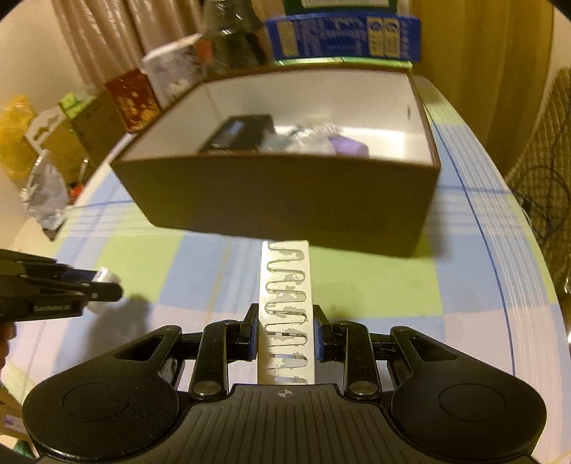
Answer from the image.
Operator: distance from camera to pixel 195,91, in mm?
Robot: 380 millimeters
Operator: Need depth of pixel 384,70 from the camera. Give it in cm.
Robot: 30.0 centimeters
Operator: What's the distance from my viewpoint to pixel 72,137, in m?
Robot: 0.846 meters
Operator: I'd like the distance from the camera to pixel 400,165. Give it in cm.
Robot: 16.7 centimeters
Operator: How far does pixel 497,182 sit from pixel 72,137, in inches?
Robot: 56.8 inches
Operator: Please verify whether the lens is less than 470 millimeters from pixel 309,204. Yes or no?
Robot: yes
